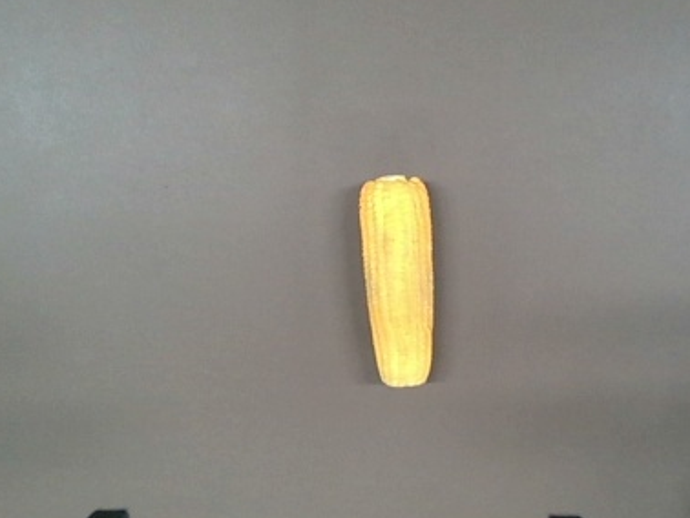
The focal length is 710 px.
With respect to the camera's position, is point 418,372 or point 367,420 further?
point 367,420

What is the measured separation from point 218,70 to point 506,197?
237 millimetres

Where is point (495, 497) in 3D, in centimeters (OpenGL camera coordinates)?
(12.3, -19.4, -56.2)

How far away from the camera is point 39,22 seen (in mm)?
538

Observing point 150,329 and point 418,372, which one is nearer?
point 418,372

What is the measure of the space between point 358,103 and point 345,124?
19 mm

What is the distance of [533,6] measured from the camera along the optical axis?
519 mm

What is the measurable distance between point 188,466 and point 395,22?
14.98 inches

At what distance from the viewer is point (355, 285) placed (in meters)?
0.549

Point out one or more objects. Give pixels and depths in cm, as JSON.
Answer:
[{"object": "corn", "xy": [400, 281], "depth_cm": 50.4}]

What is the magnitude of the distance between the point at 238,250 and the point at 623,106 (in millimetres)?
313

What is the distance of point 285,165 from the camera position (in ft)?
1.775

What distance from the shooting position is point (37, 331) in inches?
22.19

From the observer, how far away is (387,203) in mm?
498

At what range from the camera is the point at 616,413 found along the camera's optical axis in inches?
21.65

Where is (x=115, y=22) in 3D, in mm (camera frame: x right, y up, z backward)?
(-168, 174, -535)

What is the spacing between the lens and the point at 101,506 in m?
0.578
